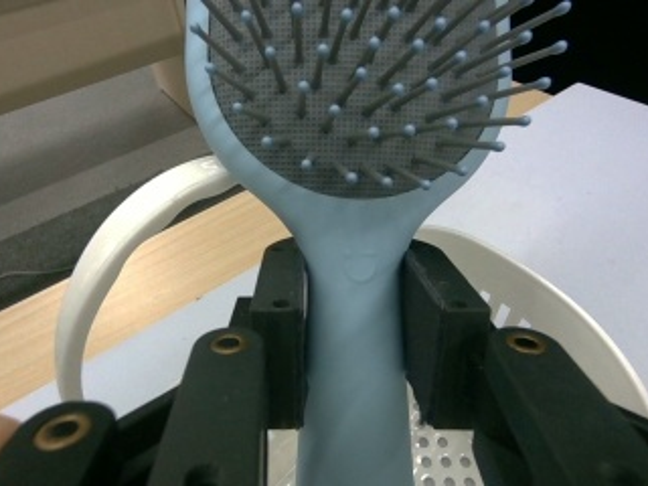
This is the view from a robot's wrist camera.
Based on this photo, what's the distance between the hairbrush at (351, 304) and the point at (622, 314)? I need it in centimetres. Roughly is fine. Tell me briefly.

23 centimeters

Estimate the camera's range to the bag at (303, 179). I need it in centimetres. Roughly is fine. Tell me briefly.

The camera can't see the bag from here.

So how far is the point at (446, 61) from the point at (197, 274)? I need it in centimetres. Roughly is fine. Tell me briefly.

About 27 centimeters.

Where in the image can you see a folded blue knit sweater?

I can't find the folded blue knit sweater in this picture.

